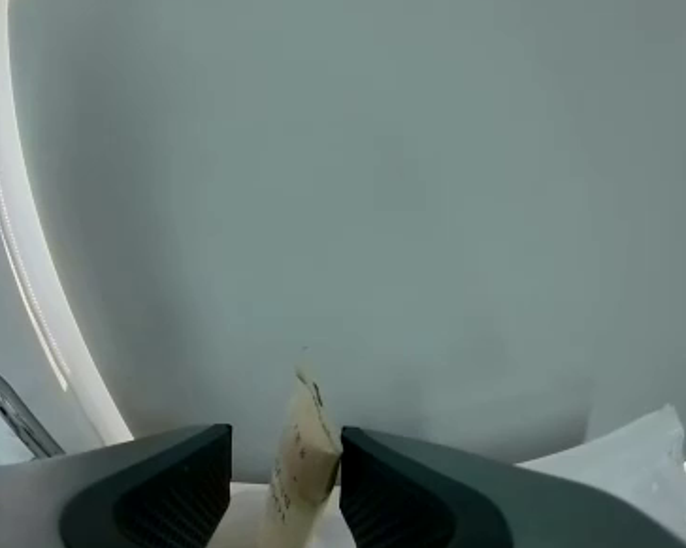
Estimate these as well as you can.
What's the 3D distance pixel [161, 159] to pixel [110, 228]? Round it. roughly 5 inches
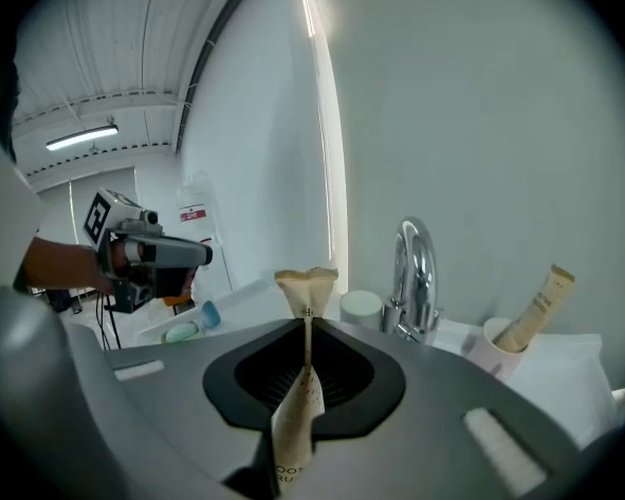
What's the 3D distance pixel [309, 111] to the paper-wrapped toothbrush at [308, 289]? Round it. roughly 20 inches
